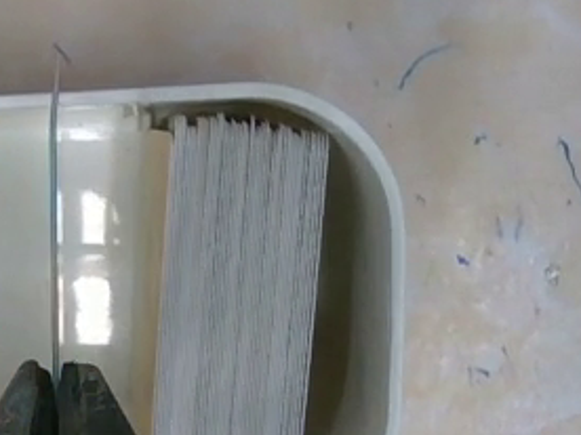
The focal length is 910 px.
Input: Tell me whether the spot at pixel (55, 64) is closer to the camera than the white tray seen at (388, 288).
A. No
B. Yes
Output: A
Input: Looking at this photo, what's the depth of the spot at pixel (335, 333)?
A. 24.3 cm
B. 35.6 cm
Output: A
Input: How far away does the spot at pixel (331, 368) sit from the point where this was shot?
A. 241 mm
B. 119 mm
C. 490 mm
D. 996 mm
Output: A
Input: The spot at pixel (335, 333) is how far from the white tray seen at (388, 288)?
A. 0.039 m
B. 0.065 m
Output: A
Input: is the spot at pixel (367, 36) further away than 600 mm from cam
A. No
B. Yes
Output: A
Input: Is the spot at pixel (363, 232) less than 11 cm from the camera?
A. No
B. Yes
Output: A
